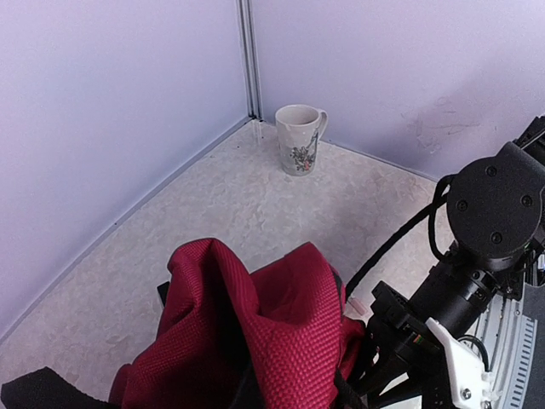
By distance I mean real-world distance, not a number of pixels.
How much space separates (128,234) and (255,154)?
36.3cm

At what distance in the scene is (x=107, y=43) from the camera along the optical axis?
45.0cm

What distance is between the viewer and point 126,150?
1.945 ft

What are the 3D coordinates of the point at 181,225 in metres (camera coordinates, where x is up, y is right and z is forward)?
(-0.042, -0.187, 0.596)

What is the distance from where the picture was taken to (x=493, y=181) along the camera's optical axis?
141mm

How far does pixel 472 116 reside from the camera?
0.561 metres

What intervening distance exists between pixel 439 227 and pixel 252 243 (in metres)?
0.380

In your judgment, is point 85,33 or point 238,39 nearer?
point 85,33

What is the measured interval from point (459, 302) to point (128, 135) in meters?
0.638

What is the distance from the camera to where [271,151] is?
759 millimetres

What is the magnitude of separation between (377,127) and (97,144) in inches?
26.10

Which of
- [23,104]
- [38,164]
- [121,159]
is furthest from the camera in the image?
[121,159]

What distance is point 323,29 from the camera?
63.3 cm

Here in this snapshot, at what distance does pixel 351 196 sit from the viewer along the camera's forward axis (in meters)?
0.627

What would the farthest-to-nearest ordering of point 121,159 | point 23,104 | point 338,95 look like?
point 338,95, point 121,159, point 23,104

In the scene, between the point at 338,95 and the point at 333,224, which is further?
the point at 338,95

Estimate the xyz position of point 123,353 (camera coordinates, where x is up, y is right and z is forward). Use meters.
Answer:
(-0.240, -0.244, 0.405)

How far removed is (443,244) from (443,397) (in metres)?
0.459

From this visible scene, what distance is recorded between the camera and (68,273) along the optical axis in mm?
521

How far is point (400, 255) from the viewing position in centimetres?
51.3

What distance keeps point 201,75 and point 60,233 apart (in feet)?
1.626

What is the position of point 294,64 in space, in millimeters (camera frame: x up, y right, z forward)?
(377, 56, 747)

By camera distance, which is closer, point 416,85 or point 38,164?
point 38,164
